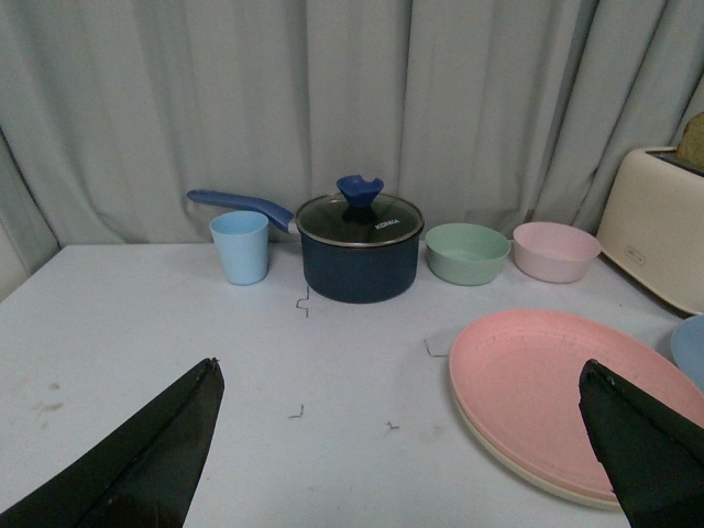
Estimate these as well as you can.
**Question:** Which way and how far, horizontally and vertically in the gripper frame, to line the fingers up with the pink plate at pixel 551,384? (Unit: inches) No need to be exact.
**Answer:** Move the gripper 7 in to the right and 10 in down.

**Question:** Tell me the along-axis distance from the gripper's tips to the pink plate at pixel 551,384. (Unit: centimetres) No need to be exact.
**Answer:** About 24 cm, forward only.

